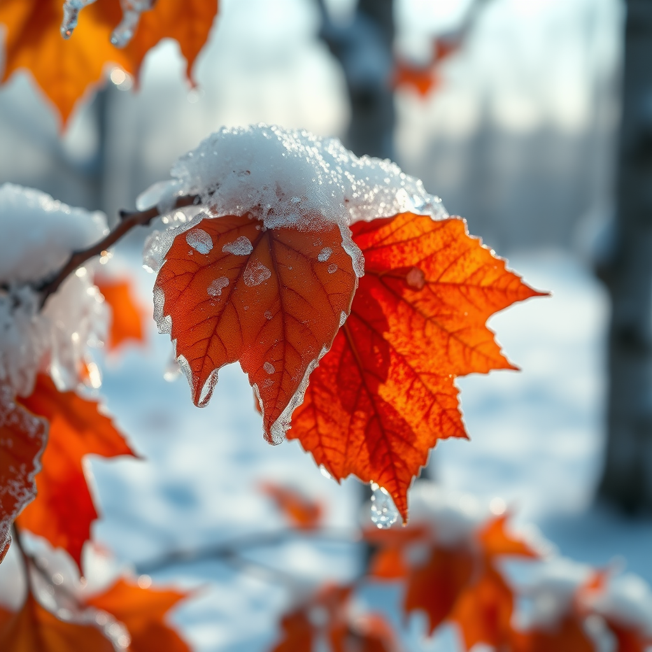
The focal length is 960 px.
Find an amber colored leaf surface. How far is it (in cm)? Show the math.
Location: (405, 351)
Endpoints: (345, 477), (462, 221)
Apparent span = sqrt((462 - 345)^2 + (477 - 221)^2) = 281 px
Physical span ≈ 7.5 cm
Depth = focal length * physical span / apparent span = 960 * 7.5 / 281 = 25.6 cm
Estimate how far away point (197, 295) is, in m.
0.23
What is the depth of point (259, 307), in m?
0.23
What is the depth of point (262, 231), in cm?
24.4
